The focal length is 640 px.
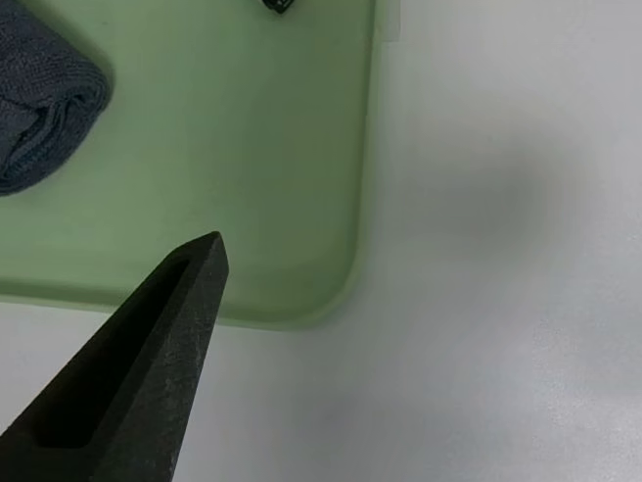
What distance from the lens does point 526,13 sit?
228 millimetres

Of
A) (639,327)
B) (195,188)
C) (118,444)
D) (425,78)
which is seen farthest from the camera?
(195,188)

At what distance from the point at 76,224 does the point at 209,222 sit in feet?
0.186

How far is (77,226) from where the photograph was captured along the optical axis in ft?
0.895

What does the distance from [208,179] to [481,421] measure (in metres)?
0.141

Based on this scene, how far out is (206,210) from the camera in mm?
258

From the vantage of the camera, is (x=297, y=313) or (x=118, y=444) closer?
(x=118, y=444)

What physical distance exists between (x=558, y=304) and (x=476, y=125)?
0.239 feet

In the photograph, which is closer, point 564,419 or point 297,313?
point 564,419

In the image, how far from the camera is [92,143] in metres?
0.271

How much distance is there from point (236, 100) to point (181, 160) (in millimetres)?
32

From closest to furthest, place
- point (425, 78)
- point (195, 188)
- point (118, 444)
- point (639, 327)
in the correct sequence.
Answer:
point (118, 444)
point (639, 327)
point (425, 78)
point (195, 188)

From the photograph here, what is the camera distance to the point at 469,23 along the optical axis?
0.767ft

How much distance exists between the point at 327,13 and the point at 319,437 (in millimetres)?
162

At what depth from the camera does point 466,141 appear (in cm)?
23.4

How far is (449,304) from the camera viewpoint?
0.771 feet

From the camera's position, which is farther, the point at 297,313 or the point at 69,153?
the point at 69,153

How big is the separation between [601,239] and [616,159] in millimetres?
29

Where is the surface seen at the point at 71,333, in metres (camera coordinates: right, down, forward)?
(-0.101, 0.039, 0.276)

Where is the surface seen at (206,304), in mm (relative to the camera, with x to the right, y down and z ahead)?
(-19, 11, 113)

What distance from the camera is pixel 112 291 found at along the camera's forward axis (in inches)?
10.59

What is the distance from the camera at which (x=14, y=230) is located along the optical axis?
28.1cm

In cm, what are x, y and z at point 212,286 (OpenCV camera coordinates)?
(-1.9, 0.8, 11.6)
